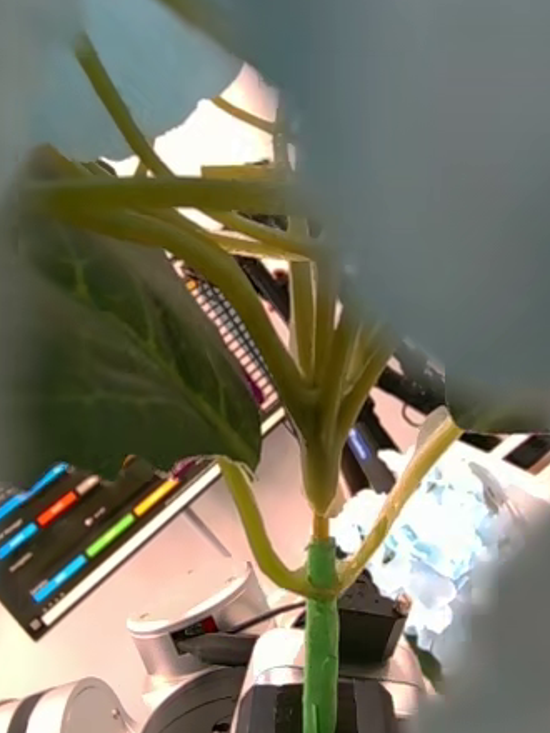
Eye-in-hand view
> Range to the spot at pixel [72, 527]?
It's roughly 1.80 m from the lens.
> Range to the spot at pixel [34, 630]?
It's roughly 1.68 m from the lens.
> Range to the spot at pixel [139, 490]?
It's roughly 1.91 m from the lens.
